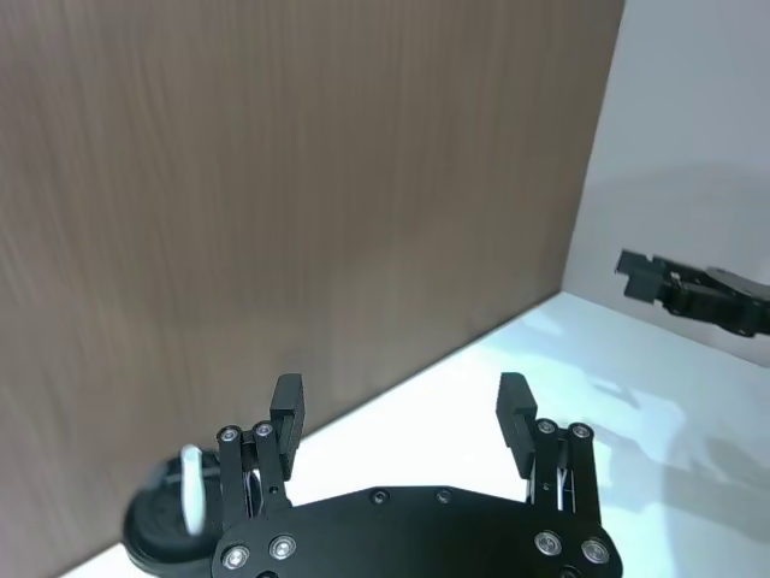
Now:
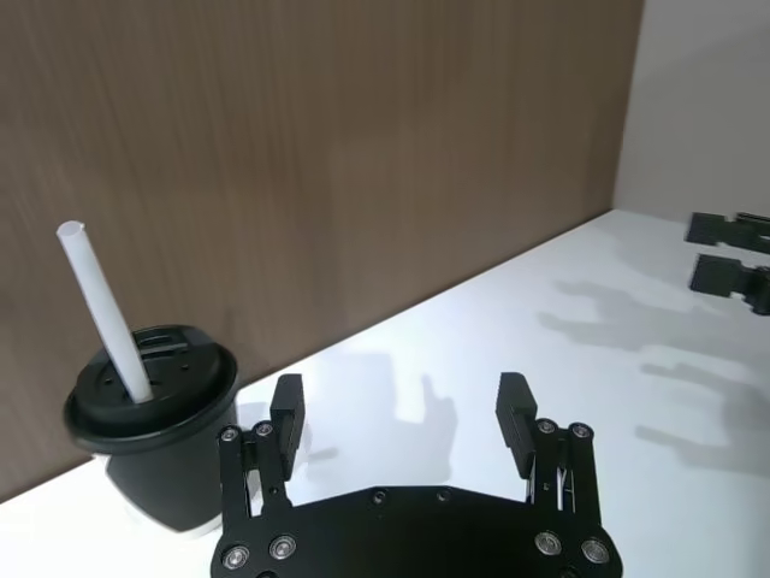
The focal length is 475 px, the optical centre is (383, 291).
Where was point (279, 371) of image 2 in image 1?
hidden
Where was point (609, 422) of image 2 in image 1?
hidden
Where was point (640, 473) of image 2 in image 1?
hidden
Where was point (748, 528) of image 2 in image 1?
out of view
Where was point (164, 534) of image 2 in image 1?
out of view
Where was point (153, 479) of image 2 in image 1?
out of view
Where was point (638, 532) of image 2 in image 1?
out of view
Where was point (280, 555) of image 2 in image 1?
on the gripper
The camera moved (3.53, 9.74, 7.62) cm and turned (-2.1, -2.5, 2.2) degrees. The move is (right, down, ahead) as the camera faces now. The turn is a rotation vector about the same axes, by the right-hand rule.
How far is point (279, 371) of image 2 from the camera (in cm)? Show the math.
Same point in image 1: hidden, so can't triangulate
Depth ≈ 43.1 cm
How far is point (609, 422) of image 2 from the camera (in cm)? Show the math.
Same point in image 1: hidden, so can't triangulate
Depth ≈ 36.1 cm
